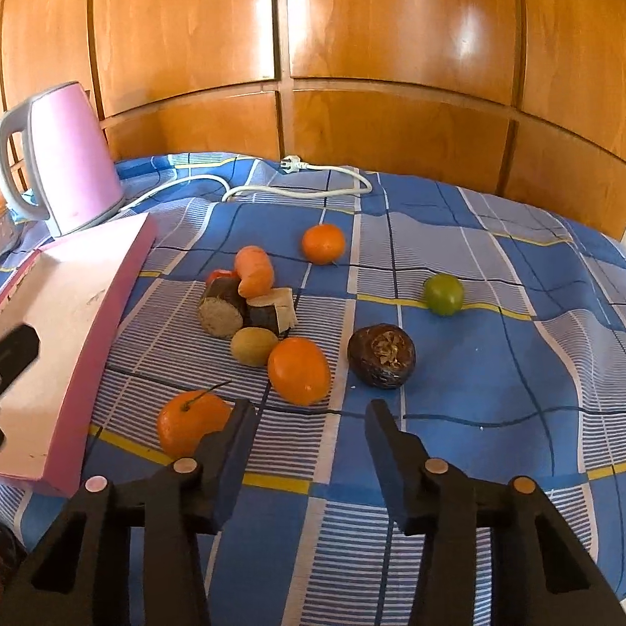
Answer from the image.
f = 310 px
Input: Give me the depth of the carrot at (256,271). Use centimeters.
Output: 19.8 cm
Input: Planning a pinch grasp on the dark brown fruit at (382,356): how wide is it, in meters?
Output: 0.041 m
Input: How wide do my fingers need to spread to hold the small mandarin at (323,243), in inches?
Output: 1.5 in
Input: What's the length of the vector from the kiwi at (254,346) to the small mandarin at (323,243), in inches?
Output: 4.7 in
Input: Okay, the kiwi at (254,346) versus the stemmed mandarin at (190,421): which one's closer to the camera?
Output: the stemmed mandarin
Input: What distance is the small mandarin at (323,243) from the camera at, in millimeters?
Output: 258 mm
